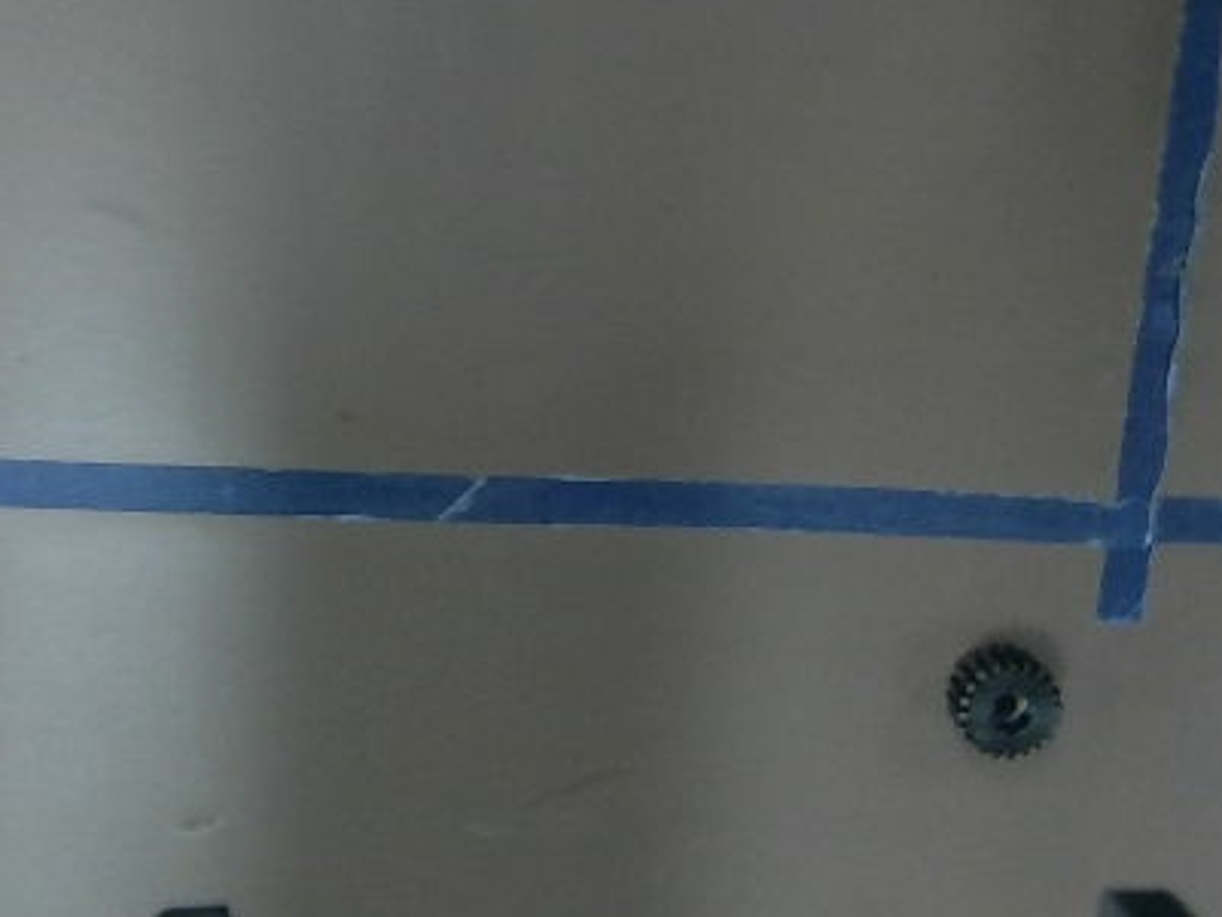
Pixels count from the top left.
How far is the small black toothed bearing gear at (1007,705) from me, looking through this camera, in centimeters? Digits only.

30.0

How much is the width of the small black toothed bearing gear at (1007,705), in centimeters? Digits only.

2.7

